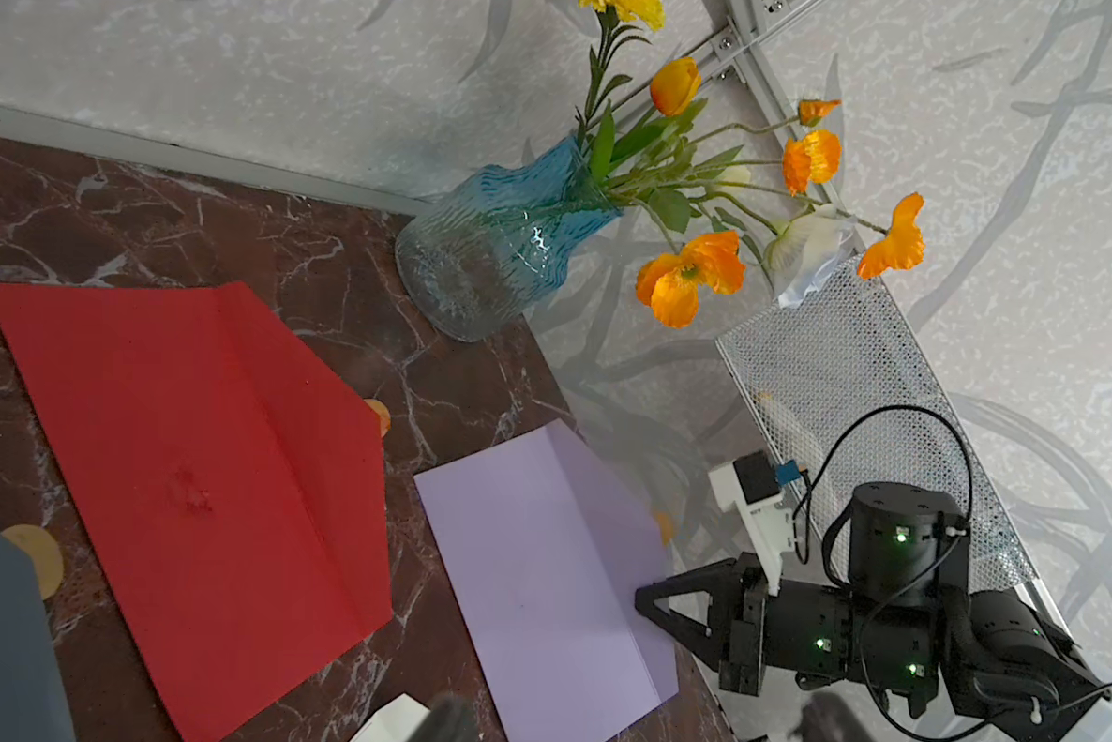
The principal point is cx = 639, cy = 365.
Please provide the camera-relative position of the small tan disc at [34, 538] as an (x, y, z) triple in meters, using the convention x right, y down, z forward.
Answer:
(-0.202, 0.053, 0.210)
